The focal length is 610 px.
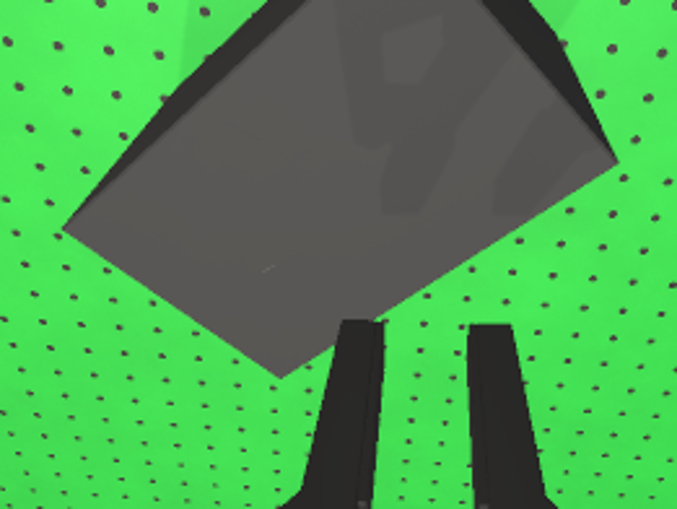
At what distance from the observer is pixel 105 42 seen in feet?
0.82

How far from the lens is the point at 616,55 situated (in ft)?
0.72

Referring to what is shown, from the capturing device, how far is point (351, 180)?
165 millimetres

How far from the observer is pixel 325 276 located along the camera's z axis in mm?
189

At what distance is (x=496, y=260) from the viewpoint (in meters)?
0.30

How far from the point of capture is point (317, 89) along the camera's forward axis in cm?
14.8

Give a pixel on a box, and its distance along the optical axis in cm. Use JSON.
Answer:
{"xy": [351, 138], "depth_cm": 15.6}
